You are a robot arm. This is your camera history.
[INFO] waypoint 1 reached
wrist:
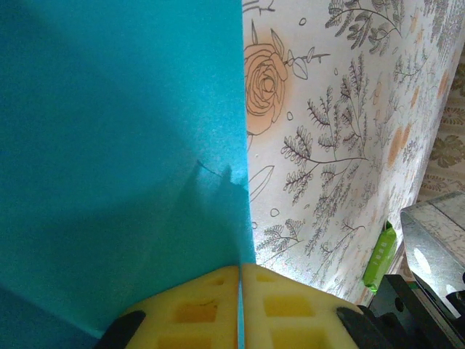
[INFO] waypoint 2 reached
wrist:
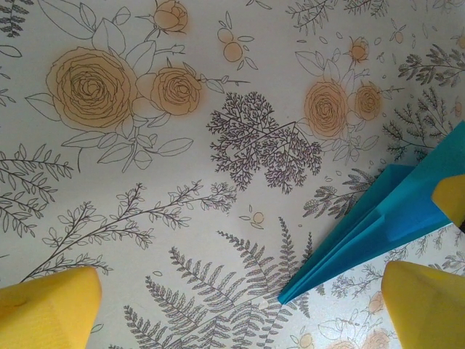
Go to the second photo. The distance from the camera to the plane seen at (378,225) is 214 millimetres.
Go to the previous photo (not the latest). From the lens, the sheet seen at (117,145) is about 53 millimetres away.
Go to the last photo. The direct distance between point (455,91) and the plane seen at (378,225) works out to 159 millimetres.
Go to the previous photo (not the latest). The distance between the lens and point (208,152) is 71 millimetres.
